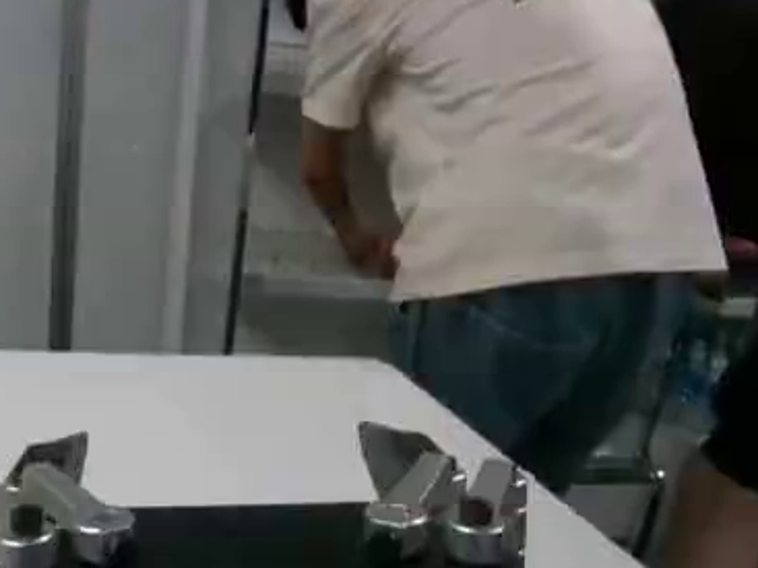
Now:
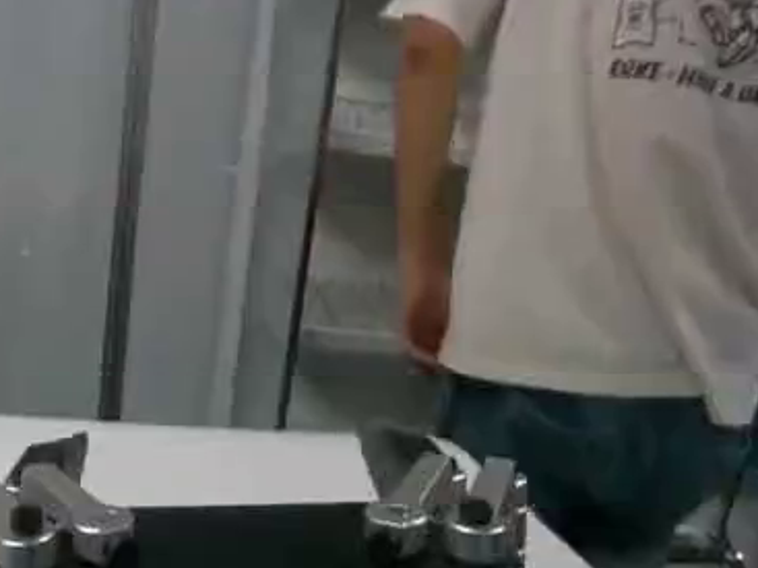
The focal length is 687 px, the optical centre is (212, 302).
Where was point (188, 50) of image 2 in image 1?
[123, 2]
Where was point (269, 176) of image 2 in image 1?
[208, 126]
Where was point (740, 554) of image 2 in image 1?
[661, 472]
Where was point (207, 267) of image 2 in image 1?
[151, 223]
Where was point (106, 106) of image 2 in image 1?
[41, 61]
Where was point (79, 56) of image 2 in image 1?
[10, 9]
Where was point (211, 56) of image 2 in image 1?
[147, 8]
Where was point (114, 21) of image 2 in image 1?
out of view
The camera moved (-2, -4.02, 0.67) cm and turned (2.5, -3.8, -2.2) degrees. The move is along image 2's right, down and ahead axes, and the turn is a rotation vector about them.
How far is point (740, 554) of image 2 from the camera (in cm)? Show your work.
In image 1: (661, 472)
Lens distortion: too large to triangulate
Estimated depth ≈ 126.6 cm
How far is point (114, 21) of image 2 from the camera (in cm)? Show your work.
In image 1: out of view, so can't triangulate
Estimated depth ≈ 170.8 cm
